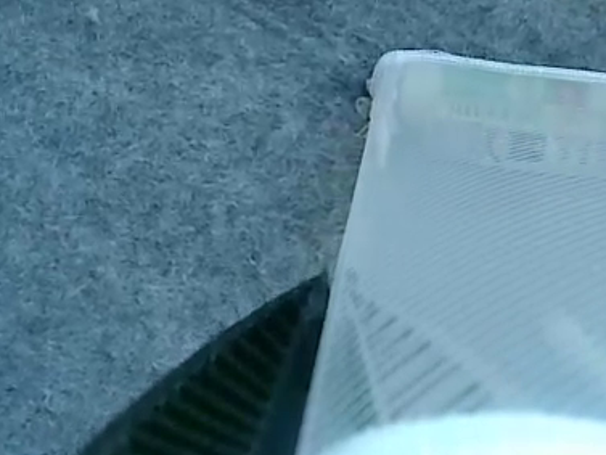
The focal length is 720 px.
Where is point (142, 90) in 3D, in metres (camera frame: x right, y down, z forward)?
(-0.049, -0.042, 0.226)

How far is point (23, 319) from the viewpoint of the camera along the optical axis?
0.23 m

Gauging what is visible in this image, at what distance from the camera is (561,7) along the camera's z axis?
223mm

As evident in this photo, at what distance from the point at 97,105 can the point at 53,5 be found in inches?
1.27

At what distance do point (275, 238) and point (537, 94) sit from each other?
0.311ft

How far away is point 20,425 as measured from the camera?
9.12 inches

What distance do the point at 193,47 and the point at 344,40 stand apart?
0.05m

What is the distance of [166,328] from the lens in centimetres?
23.0

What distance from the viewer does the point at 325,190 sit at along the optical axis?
226 mm

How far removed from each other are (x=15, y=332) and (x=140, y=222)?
0.164 feet

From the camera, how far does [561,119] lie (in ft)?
0.74

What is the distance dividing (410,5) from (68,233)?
0.417 ft

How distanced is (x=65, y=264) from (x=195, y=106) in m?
0.06

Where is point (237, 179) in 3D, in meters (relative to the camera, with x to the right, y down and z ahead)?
(-0.020, -0.015, 0.227)

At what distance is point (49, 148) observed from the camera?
0.23 metres

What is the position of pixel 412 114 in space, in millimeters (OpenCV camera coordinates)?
(34, -35, 223)

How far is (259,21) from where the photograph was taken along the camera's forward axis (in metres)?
0.22

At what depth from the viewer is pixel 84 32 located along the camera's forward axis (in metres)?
0.23
